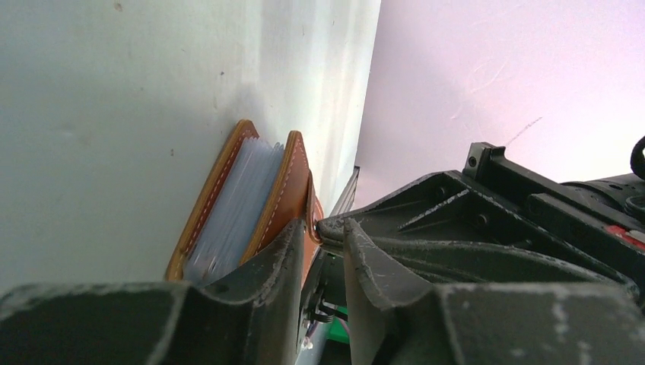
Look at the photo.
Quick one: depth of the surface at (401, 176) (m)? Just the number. 0.666
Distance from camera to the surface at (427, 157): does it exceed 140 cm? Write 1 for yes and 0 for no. 0
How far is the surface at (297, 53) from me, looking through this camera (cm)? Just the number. 18.9
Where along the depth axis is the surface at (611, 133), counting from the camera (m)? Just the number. 0.544
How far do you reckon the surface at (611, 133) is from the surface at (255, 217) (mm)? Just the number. 669
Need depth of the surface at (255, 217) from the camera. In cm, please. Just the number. 12.1
